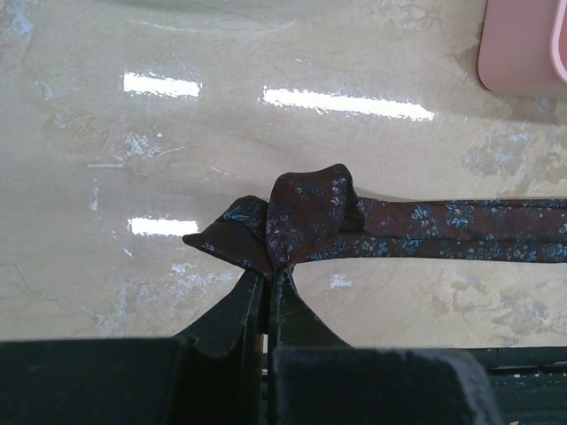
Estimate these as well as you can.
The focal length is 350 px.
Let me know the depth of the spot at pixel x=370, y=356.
3.2 cm.
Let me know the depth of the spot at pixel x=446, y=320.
33.2 cm.
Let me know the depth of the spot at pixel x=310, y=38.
26.3 cm.
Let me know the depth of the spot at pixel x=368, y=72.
27.5 cm.
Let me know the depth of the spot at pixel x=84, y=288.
27.6 cm.
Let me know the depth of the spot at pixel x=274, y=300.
10.2 cm.
